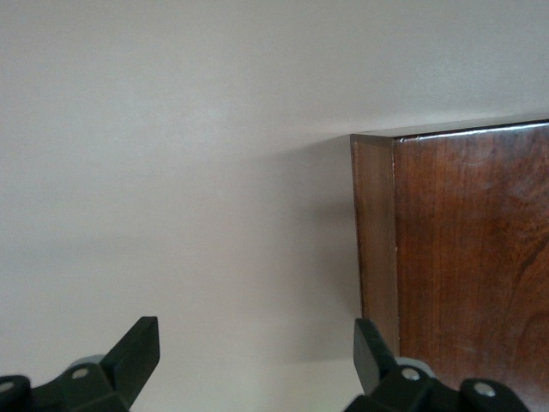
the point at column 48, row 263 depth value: 58.6 centimetres
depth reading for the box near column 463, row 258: 34.4 centimetres
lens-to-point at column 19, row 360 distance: 63.3 centimetres
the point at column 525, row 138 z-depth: 31.4 centimetres
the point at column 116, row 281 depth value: 59.1 centimetres
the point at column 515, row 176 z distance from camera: 32.2 centimetres
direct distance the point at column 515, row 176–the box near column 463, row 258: 9.5 centimetres
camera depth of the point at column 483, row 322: 36.1 centimetres
